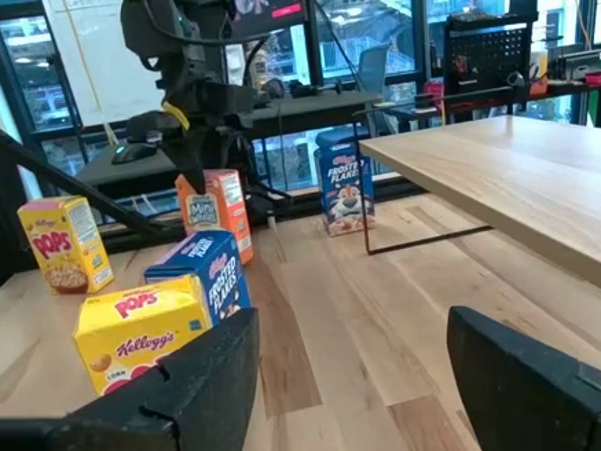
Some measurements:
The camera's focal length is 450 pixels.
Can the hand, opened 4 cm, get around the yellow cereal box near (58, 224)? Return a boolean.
False
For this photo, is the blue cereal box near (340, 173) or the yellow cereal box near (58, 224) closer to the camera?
The yellow cereal box
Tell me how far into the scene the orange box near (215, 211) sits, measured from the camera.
Around 56.3 cm
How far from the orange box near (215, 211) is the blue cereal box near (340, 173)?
Around 18.9 cm
